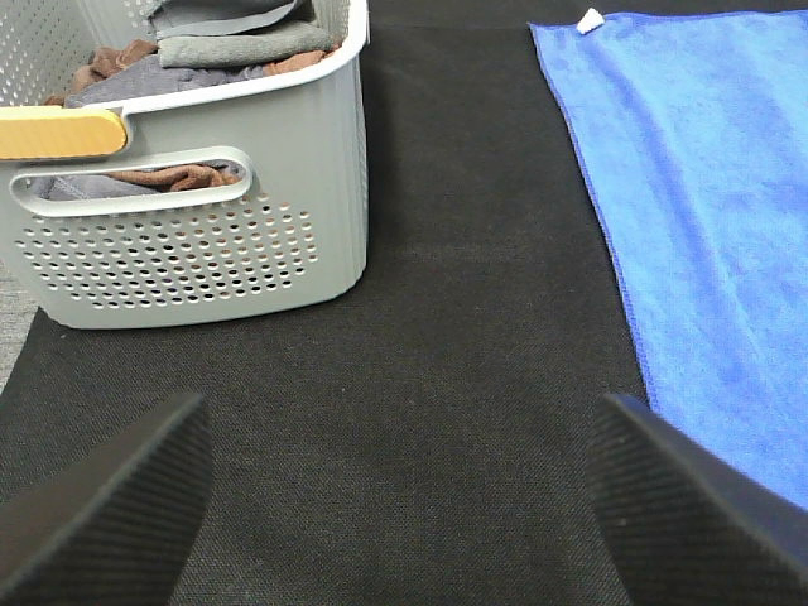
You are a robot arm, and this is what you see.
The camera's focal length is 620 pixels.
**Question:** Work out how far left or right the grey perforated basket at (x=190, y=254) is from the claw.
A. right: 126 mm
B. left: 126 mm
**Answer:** B

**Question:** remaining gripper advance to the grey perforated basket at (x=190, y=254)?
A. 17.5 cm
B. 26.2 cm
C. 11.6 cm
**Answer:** B

